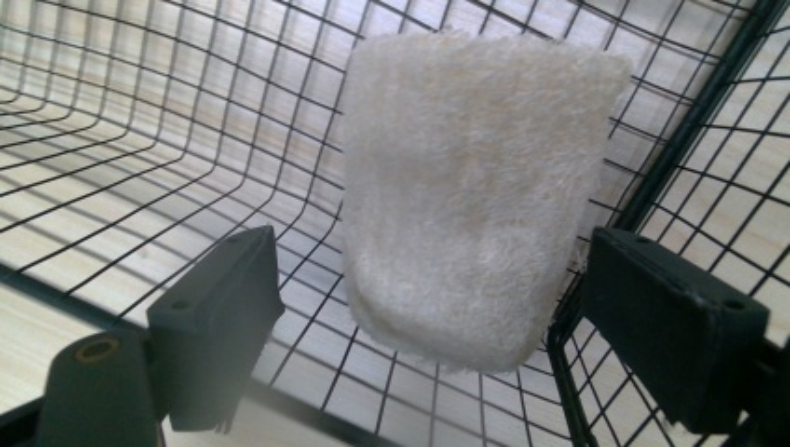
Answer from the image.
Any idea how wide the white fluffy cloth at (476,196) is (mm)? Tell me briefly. The white fluffy cloth at (476,196) is roughly 57 mm across.
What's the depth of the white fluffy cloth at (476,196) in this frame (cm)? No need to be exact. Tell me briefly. In this image, the depth of the white fluffy cloth at (476,196) is roughly 8 cm.
